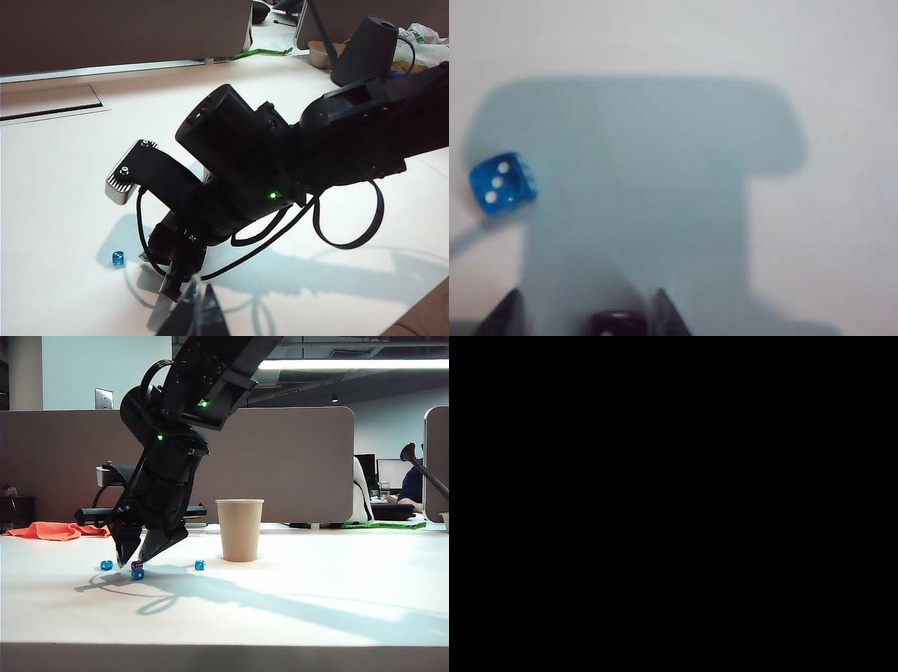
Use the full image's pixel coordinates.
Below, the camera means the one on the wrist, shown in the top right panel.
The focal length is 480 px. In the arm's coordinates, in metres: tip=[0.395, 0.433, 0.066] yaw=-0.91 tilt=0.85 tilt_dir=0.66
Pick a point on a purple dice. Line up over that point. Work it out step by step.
Purple dice: pixel (614, 333)
Where the gripper would land: (596, 283)
Gap right in the image ≈ 0.005 m
Gap up in the image ≈ -0.010 m
Image right, in the arm's axes = (cos(yaw), sin(yaw)) = (cos(-0.91), sin(-0.91)) = (0.614, -0.790)
Image up, in the arm's axes = (-sin(yaw), cos(yaw)) = (0.790, 0.614)
Move = gap right × image right + gap up × image up = 0.005 × (0.614, -0.790) + (-0.010) × (0.790, 0.614) = (-0.005, -0.010) m
Target = tip + move = (0.395, 0.433) + (-0.005, -0.010) = (0.390, 0.423) m
Length of the move = √((-0.005)² + (-0.010)²) = 0.011 m
Lined up before moving (within 0.02 m)? 0.011 < 0.02, so yes
